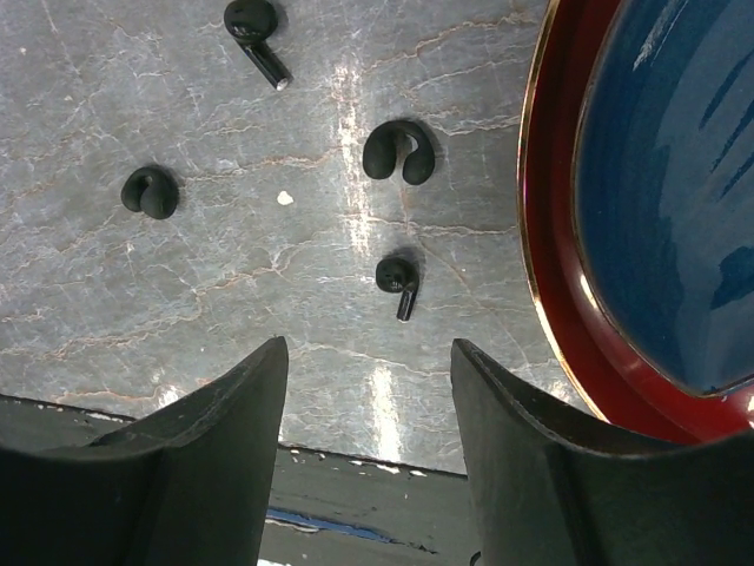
end effector to the small black stemmed earbud @ [250, 18] axial:
9.5 centimeters
the small black stemmed earbud @ [250, 18] left or right of hand:
left
claw tip to the C-shaped earbud @ [381, 150] distance:
7.1 centimeters
the red plate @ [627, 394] left/right of gripper:
right
